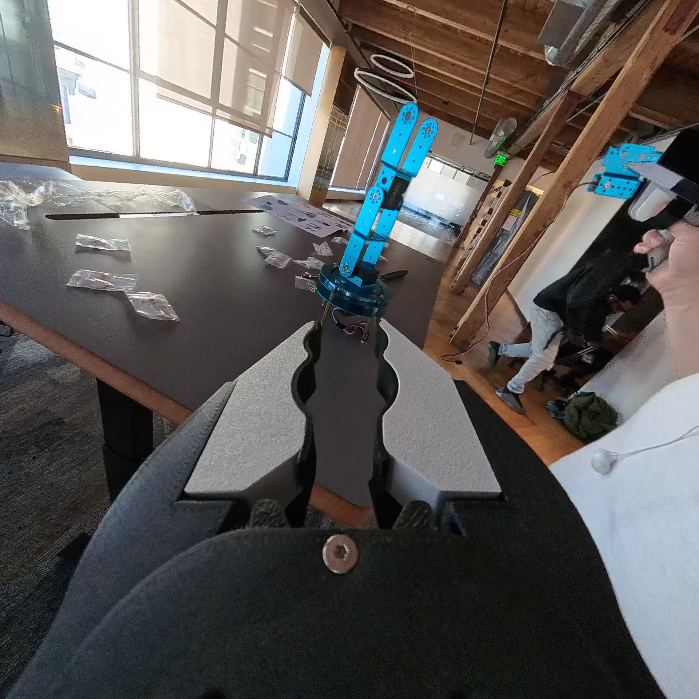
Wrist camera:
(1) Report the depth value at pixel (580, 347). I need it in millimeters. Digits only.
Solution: 3153
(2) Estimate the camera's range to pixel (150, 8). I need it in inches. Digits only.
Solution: 118.2
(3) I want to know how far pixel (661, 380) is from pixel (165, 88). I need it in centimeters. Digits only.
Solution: 585.4
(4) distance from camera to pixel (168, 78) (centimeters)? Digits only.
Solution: 347.3
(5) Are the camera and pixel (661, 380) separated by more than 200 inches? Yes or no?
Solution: no
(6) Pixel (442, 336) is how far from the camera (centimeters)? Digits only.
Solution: 341.8
